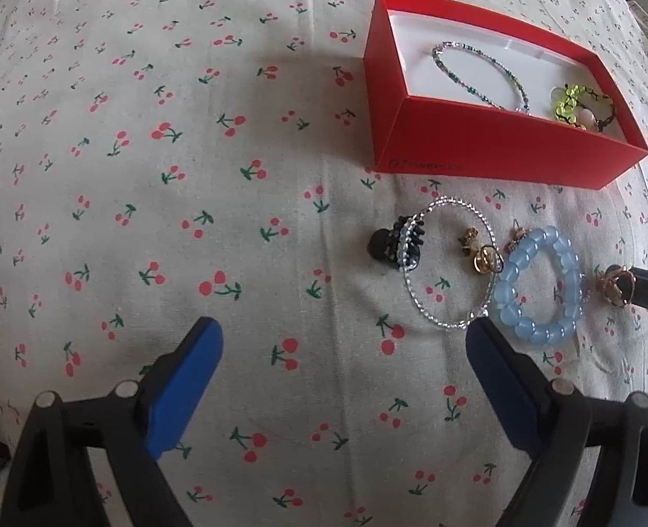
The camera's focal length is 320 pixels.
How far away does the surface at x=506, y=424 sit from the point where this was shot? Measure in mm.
72 mm.
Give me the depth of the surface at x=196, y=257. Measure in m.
0.136 m.
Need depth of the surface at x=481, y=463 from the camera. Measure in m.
0.120 m.
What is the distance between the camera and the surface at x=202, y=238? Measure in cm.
13.7 cm.
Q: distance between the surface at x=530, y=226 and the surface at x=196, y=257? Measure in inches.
7.1 in.
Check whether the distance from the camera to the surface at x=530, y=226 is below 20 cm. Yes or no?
Yes.
